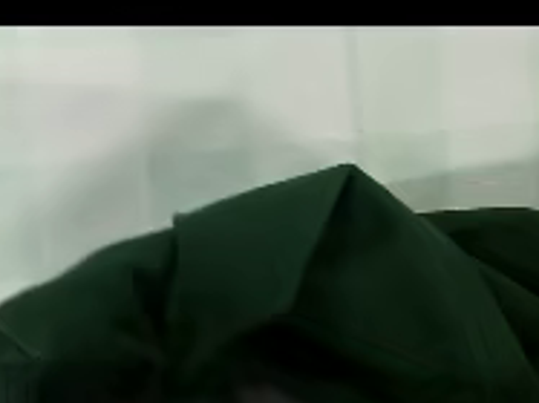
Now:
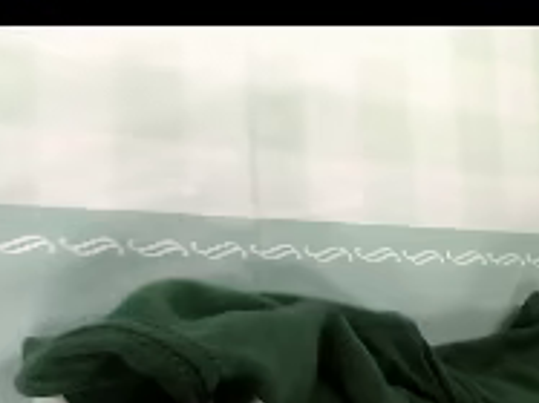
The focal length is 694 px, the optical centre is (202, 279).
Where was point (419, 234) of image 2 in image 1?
out of view
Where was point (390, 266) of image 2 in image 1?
out of view
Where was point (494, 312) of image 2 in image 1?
out of view
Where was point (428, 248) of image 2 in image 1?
out of view
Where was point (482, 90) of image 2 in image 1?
out of view
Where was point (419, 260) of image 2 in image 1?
out of view
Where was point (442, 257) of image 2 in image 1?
out of view
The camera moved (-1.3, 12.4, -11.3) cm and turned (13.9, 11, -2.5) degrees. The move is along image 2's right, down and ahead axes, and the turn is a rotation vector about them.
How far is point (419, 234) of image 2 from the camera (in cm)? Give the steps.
Same point in image 1: out of view, so can't triangulate
Estimated depth ≈ 42.2 cm
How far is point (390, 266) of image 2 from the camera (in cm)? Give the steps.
Same point in image 1: out of view, so can't triangulate
Estimated depth ≈ 40.9 cm
